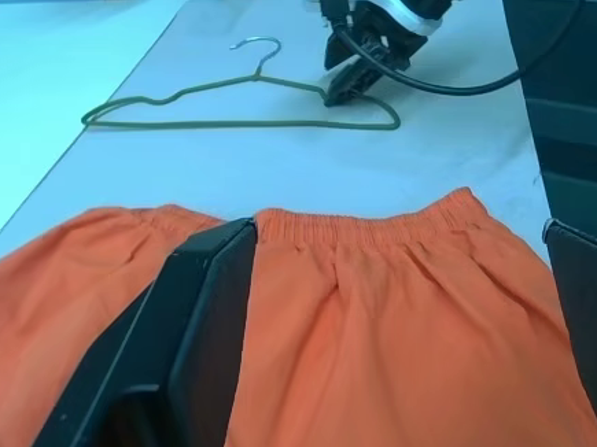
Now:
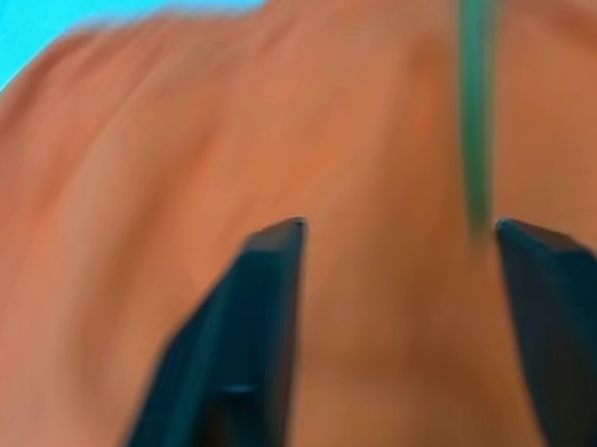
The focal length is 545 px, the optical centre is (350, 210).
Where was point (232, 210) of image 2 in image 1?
hidden
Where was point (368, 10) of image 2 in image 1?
[310, 248]
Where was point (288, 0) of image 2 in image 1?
[258, 225]
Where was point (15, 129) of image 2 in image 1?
[27, 271]
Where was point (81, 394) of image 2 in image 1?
out of view
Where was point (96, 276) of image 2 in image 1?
[34, 405]
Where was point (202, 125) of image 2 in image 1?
hidden
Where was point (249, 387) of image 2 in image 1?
on the gripper
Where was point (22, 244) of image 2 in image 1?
out of view
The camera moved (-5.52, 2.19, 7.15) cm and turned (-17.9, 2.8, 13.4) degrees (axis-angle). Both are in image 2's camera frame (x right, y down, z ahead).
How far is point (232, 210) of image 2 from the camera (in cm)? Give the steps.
Same point in image 1: hidden, so can't triangulate
Depth ≈ 21.7 cm
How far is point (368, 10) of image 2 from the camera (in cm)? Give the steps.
Same point in image 1: (310, 248)
Lens distortion: small
With the camera's turn undone = (310, 248) rotated by (17.9, -2.8, -13.4) degrees = (272, 88)
Shift in x = 272 − 368 = -96 px
Pixels from centre = 272 − 350 = -78 px
Depth = (focal length × move right − pixels from centre × move ahead) ÷ shift = (545 × (-5.52) − (-78) × 7.15) ÷ (-96) = (-3008.4 − (-557.7)) ÷ (-96) = -2450.7 ÷ (-96) = 25.5 cm
